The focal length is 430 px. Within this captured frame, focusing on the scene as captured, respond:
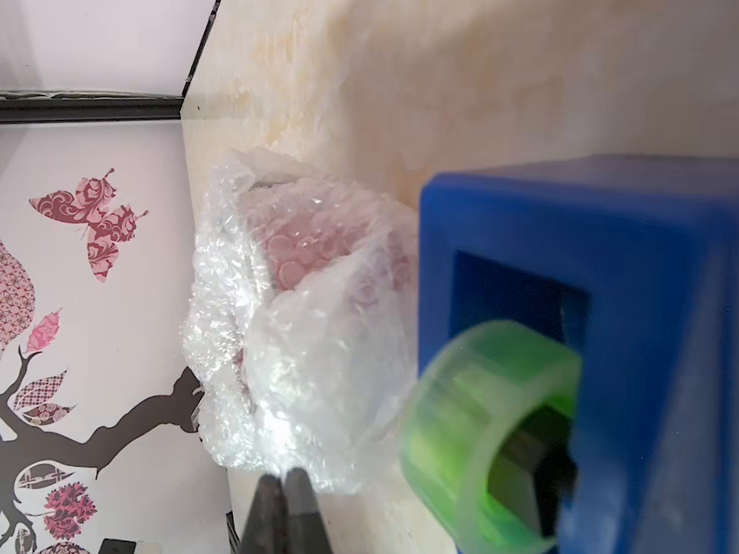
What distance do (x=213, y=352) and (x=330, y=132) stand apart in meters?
0.148

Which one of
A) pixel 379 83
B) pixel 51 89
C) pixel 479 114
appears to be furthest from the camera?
pixel 51 89

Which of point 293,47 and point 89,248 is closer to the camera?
point 293,47

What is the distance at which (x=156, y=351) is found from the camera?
0.727 meters

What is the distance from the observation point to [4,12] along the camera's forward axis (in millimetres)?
418

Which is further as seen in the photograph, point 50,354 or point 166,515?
point 166,515

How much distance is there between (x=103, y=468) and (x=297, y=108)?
2.287 ft

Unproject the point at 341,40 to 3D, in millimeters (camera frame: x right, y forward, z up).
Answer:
(-18, 247, 130)

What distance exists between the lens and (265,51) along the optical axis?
34.4 cm

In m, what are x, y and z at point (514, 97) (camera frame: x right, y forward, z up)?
(0.049, 0.161, 0.060)

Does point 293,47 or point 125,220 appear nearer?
point 293,47

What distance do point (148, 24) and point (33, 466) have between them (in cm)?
66.9

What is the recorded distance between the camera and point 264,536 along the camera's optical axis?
2.88 inches

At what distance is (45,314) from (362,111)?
0.679m

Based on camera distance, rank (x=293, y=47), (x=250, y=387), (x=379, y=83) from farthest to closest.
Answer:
(x=293, y=47)
(x=379, y=83)
(x=250, y=387)

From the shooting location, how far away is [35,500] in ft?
2.042

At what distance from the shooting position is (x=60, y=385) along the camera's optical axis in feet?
2.103

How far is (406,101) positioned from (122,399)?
28.46 inches

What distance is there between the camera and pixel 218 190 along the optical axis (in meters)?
0.177

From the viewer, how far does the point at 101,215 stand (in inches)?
26.55

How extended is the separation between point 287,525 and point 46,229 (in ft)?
2.537

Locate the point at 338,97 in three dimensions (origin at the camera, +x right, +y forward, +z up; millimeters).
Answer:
(-21, 259, 103)

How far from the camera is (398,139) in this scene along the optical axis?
218 millimetres
